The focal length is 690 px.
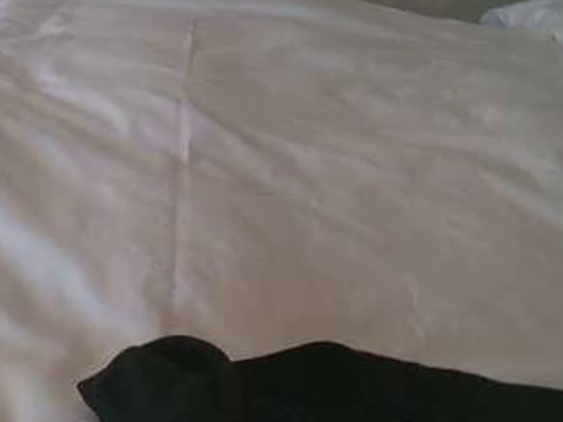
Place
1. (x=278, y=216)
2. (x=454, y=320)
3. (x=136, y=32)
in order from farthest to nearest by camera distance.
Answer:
1. (x=136, y=32)
2. (x=278, y=216)
3. (x=454, y=320)

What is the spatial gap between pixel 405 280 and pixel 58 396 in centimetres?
29.5

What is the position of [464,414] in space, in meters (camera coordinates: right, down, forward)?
(0.102, 0.114, 0.386)

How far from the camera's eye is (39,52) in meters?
0.854

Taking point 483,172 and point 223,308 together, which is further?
point 483,172

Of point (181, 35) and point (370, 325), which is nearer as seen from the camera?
point (370, 325)

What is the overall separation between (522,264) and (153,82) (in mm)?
445

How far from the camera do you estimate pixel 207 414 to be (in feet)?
0.910

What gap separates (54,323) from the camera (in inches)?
16.09

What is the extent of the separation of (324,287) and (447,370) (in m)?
0.119

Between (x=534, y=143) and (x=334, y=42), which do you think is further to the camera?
(x=334, y=42)

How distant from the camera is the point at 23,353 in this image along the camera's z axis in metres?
0.378

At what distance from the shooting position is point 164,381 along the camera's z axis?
11.58 inches

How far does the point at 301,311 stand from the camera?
47.5 centimetres

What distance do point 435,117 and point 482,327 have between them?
1.451ft

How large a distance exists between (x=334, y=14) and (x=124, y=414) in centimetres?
110.4

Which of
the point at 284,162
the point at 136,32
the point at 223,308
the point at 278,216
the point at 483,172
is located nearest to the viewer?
the point at 223,308

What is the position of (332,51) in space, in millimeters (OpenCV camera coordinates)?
(71, -232, 1057)

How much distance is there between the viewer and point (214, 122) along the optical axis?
0.733 m

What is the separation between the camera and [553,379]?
481 mm

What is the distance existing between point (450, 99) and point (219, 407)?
0.777 meters

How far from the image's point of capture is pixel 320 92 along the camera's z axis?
2.948 ft

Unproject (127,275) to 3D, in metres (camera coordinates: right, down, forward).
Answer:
(-0.106, 0.044, 0.461)
